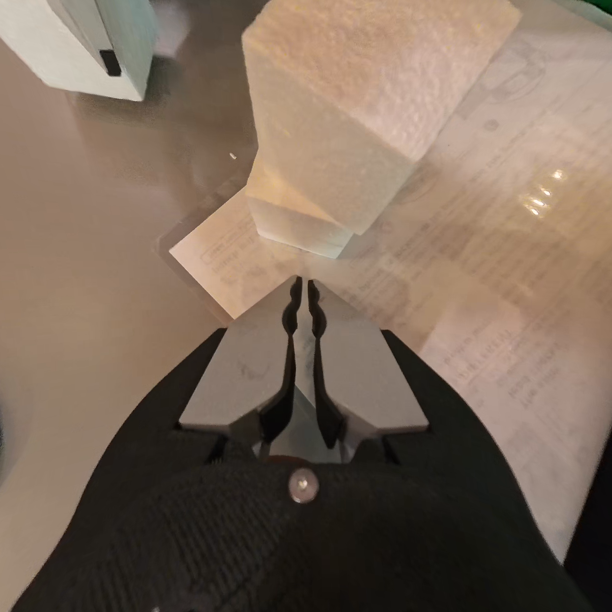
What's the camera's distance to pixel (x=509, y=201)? Approximately 0.160 metres.
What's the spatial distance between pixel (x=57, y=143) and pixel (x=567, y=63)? Approximately 0.326 metres.
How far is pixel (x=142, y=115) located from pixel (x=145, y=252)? Approximately 0.083 metres.
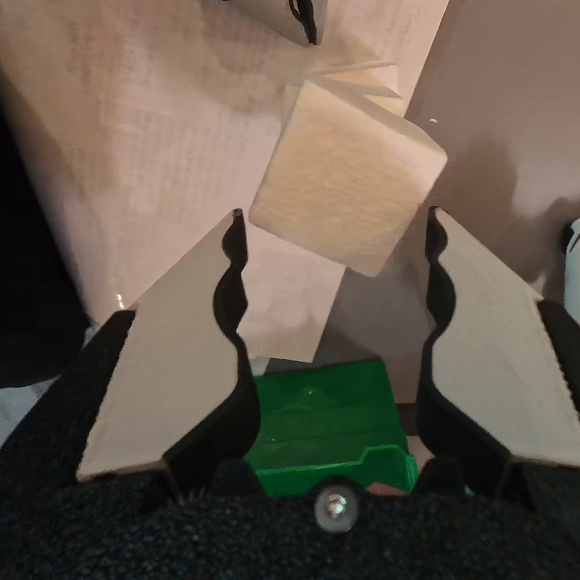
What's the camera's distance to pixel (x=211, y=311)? Approximately 0.093 metres.
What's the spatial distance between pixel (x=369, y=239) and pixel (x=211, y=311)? Approximately 0.063 metres.
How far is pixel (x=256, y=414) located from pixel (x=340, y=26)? Approximately 0.227 metres.
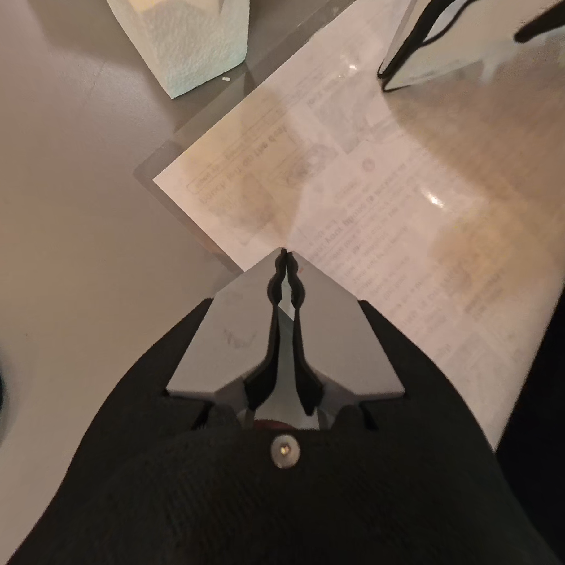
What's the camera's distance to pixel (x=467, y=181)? Approximately 0.164 metres.
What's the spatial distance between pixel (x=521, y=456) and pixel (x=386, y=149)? Approximately 0.219 metres.
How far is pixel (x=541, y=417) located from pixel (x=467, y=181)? Approximately 0.161 metres.
